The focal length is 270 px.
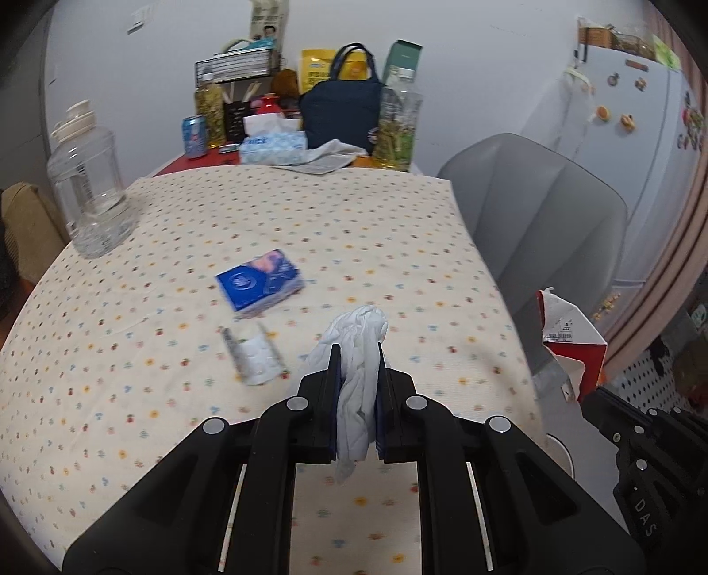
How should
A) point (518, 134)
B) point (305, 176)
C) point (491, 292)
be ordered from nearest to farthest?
point (491, 292), point (305, 176), point (518, 134)

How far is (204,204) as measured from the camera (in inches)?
14.75

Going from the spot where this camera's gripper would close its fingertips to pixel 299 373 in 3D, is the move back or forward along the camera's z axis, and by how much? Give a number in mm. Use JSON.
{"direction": "forward", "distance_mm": 67}

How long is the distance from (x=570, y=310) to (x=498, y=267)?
517mm

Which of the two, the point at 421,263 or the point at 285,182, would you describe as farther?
the point at 285,182

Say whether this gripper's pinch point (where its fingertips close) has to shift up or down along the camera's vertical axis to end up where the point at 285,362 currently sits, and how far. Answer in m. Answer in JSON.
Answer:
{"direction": "down", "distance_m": 0.027}

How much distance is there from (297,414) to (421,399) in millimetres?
38

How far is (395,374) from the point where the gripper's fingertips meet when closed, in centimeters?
4.0

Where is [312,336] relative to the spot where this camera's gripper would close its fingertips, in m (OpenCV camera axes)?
(-0.035, 0.010, 0.093)

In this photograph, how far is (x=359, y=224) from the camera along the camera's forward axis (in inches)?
14.32

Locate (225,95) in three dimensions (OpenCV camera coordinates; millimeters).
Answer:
(-389, -570, 612)

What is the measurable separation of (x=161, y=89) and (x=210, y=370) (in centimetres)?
112.2

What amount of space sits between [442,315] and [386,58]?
2.916ft

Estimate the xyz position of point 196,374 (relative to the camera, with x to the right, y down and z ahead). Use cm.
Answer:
(-12.5, 7.3, 18.2)

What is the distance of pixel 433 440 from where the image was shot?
60 mm

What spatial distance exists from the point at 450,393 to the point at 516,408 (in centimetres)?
6.6

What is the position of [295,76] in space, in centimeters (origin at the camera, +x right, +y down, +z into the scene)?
(-19.0, -67.9, 68.9)

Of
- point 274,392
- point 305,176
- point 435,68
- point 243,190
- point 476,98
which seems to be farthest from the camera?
point 476,98

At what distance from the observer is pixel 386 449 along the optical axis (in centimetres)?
6.4

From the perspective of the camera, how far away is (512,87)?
70.7 centimetres

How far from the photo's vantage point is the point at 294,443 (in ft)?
0.208

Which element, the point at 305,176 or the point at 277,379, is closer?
the point at 277,379

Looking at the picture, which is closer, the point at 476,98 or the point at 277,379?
the point at 277,379

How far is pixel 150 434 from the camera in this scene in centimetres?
13.5

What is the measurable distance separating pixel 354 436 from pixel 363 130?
0.629 m

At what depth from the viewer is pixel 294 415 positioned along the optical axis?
70mm

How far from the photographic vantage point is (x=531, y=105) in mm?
744
